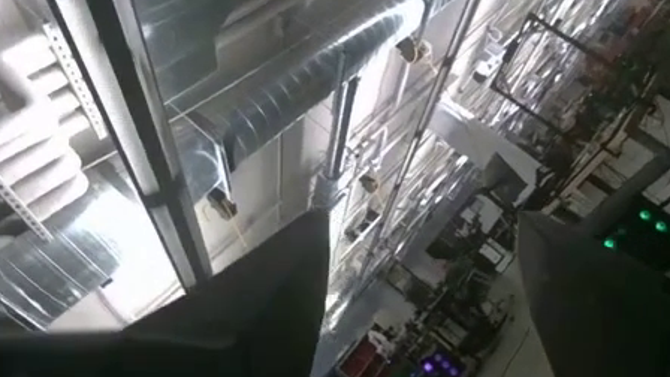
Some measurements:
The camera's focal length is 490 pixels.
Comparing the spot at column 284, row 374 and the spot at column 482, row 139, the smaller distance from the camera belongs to the spot at column 284, row 374.
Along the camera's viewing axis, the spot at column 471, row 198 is 389 cm out.
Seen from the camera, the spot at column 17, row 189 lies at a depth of 182 cm.
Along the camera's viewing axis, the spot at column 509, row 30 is 353 cm out.
